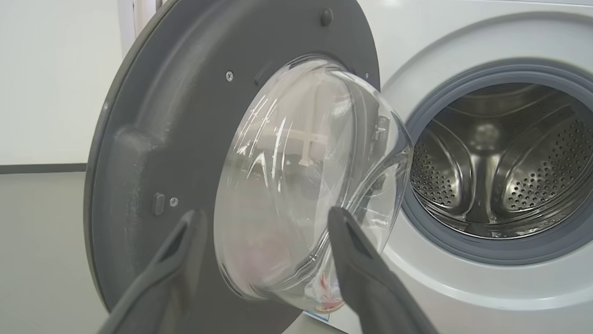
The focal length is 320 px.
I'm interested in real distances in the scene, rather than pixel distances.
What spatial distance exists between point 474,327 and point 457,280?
0.287 ft

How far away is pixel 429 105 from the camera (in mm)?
527

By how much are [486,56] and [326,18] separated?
0.299 meters

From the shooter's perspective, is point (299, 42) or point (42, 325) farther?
point (42, 325)

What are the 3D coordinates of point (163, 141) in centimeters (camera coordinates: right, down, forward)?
(-8.6, -1.6, 19.7)

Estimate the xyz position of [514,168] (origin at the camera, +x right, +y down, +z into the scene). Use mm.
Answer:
(524, 3, 799)

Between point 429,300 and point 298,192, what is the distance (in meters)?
0.460

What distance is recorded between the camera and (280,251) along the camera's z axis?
0.294 m

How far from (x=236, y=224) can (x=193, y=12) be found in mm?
170

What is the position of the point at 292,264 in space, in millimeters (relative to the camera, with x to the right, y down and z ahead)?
(-4, 92, 298)

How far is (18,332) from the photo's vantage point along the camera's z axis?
1.886 feet

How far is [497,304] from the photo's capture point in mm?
562

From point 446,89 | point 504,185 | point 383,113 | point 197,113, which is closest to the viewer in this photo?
point 197,113

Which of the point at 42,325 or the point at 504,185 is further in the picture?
the point at 504,185

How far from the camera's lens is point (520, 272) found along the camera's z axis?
1.792 feet

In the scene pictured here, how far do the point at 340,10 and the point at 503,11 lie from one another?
26.0cm

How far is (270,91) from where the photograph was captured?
0.262 m

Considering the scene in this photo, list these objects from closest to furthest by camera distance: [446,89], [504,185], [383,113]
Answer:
[383,113]
[446,89]
[504,185]

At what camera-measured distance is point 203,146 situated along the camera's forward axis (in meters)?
0.223

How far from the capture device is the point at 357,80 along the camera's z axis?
329 mm

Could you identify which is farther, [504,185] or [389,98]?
[504,185]

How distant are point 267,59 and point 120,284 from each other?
0.648 ft

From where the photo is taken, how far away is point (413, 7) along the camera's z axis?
1.564 feet
